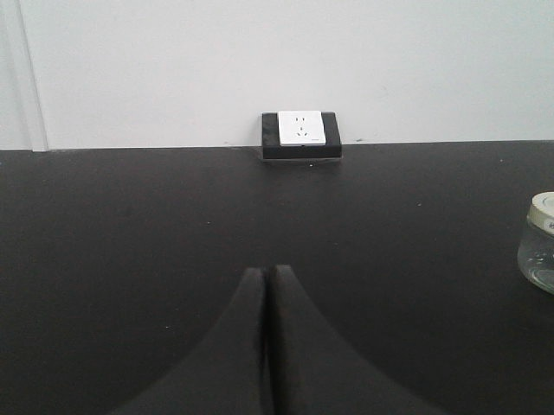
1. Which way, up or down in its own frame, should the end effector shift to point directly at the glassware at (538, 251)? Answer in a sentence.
In the end effector's frame, the vertical direction toward the glassware at (538, 251) is down.
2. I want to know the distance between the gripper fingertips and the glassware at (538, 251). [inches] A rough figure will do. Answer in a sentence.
Distance from the claw tips to the glassware at (538, 251) is estimated at 15 inches.
